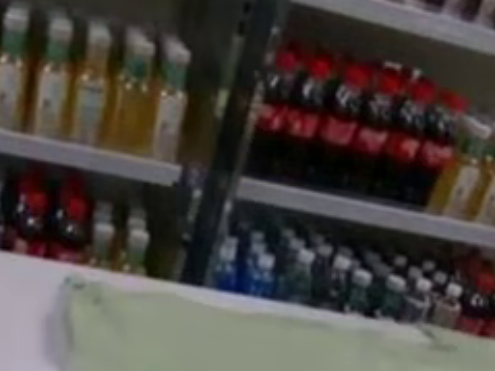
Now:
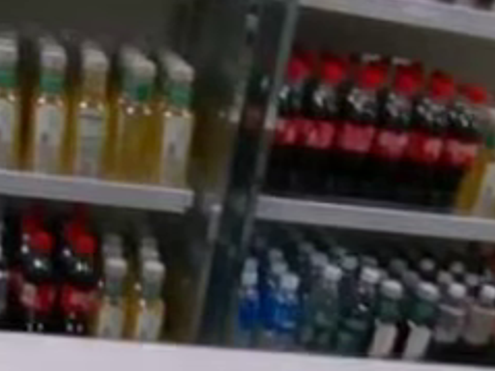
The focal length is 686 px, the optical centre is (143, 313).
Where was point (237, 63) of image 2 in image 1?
[229, 50]
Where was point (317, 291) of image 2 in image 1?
[292, 272]
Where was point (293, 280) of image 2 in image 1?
[269, 260]
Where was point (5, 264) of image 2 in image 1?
[1, 219]
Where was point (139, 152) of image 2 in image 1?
[135, 126]
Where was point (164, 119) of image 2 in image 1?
[160, 97]
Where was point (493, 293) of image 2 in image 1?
[458, 291]
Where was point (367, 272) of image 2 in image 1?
[340, 260]
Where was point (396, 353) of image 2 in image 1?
hidden
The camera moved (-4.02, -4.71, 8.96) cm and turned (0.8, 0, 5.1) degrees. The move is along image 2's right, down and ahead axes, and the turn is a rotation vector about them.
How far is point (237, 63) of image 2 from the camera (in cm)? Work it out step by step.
Same point in image 1: (229, 50)
Lens distortion: small
Without the rotation = (229, 50) rotated by (-0.8, 0, -5.1) degrees = (205, 54)
Disparity in x = 205 - 237 = -32 px
Pixels from centre = 205 - 143 = 62 px
Depth = (focal length * move right - pixels from centre * move ahead) / disparity = (686 * (-4.02) - 62 * 8.96) / (-32) = (-2757.72 - 555.52) / (-32) = -3313.24 / (-32) = 103.5 cm
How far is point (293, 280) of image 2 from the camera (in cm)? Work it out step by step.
Same point in image 1: (269, 260)
Lens distortion: small
Without the rotation = (269, 260) rotated by (-0.8, 0, -5.1) degrees = (264, 259)
Disparity in x = 264 - 293 = -29 px
Pixels from centre = 264 - 143 = 121 px
Depth = (focal length * move right - pixels from centre * move ahead) / disparity = (686 * (-4.02) - 121 * 8.96) / (-29) = (-2757.72 - 1084.16) / (-29) = -3841.88 / (-29) = 132.5 cm
